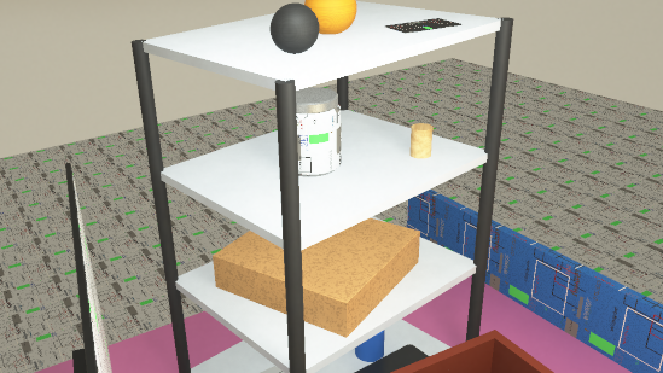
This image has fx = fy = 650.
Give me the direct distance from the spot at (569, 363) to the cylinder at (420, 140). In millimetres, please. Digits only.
501

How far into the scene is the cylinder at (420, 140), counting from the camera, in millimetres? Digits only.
945

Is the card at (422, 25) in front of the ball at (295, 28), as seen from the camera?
no

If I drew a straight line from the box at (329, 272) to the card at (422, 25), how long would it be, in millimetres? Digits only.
358

